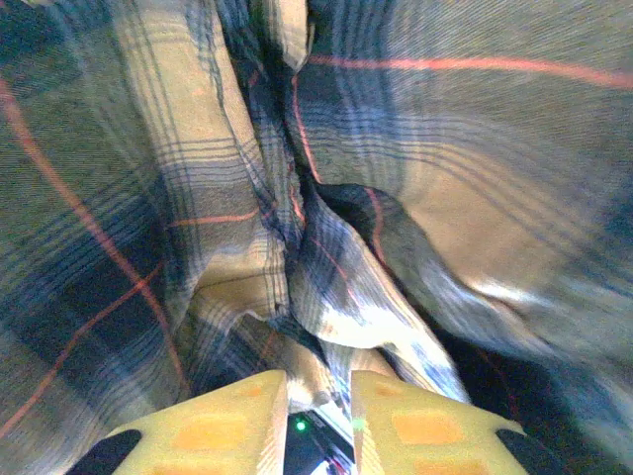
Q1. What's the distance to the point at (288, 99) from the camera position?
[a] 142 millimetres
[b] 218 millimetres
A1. a

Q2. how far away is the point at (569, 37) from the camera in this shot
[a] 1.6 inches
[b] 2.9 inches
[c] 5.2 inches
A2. b

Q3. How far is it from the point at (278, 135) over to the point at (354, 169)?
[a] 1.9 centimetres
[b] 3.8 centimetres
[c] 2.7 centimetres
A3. b

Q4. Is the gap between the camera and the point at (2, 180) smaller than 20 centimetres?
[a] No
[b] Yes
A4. b

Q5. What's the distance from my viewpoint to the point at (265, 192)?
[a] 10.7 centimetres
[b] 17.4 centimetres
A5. b

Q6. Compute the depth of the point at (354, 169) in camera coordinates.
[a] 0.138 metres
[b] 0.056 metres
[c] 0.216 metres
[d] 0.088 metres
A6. a

